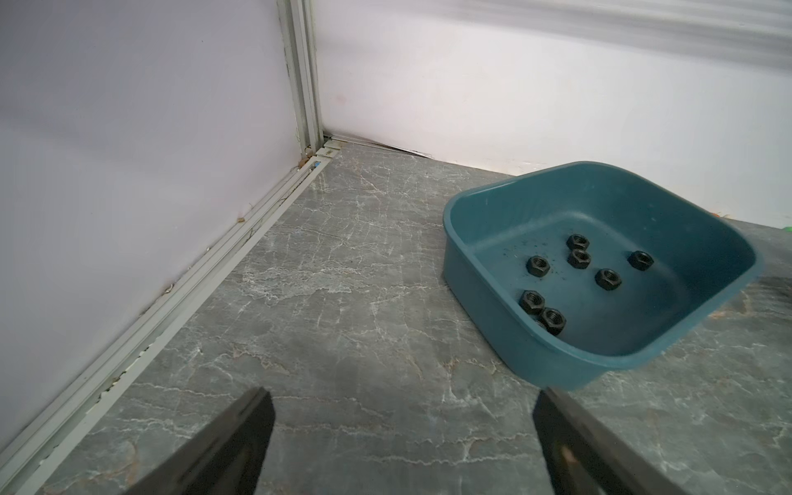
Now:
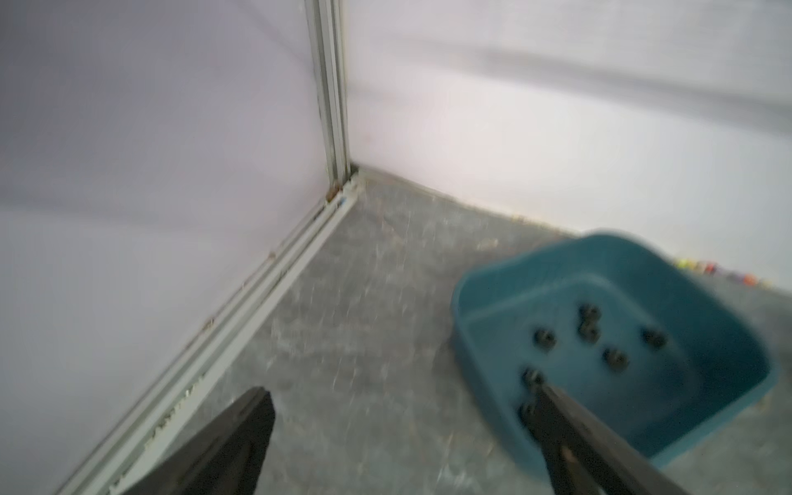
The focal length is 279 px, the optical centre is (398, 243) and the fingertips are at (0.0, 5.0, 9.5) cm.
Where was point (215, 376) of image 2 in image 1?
[177, 326]
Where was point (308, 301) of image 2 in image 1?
[284, 249]
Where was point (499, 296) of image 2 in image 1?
[488, 231]
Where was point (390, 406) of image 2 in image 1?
[383, 339]
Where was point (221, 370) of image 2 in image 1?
[185, 319]
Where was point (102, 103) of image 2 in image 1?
out of view
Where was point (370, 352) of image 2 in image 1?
[357, 291]
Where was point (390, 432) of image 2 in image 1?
[385, 364]
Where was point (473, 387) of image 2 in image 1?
[472, 312]
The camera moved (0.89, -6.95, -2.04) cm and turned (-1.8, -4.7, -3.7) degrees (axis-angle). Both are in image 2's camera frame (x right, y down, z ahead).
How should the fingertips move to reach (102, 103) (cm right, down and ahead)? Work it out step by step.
Same point in image 1: out of view, so can't triangulate
Depth by eye ≈ 19.0 cm
Right of the camera ≈ -20.3 cm
Down from the camera ≈ -9.0 cm
From the fingertips = (right, down, depth) - fingertips = (-20.3, -9.0, 19.0) - (0.0, 5.0, 9.5) = (-20.3, -14.0, 9.5) cm
Between the fingers? no
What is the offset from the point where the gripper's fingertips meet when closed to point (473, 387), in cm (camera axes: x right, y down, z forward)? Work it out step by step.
Same point in image 1: (472, 312)
Lens distortion: small
Without the rotation = (472, 312) rotated by (1.8, 4.7, 3.7) degrees = (492, 310)
Parallax in y = 310 - 387 = -77 px
Pixels from centre = 310 - 243 = 67 px
Depth = (focal length · move down - pixels from centre · move ahead) / parallax = (279 · (-6.95) - 67 · (-2.04)) / (-77) = (-1939.05 - (-136.68)) / (-77) = -1802.37 / (-77) = 23.4 cm
Right of the camera ≈ 6.3 cm
Down from the camera ≈ 11.3 cm
From the fingertips = (right, down, depth) - fingertips = (6.3, 11.3, 23.4) - (0.0, 5.0, 9.5) = (6.3, 6.3, 13.9) cm
Between the fingers? no
